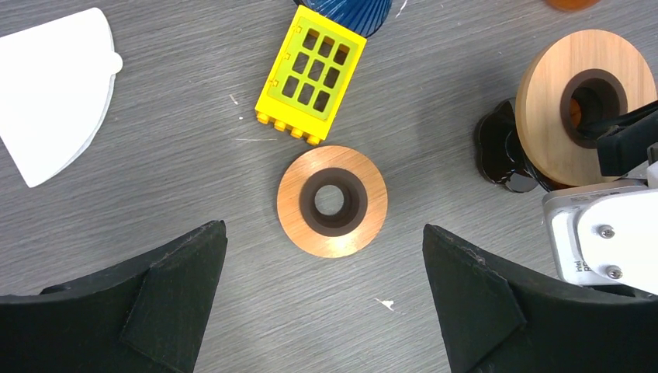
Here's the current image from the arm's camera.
<question>Please report the distance between the fingertips and the blue ribbed cone seen at [359, 15]. Use inches.</question>
<answer>about 9.4 inches</answer>
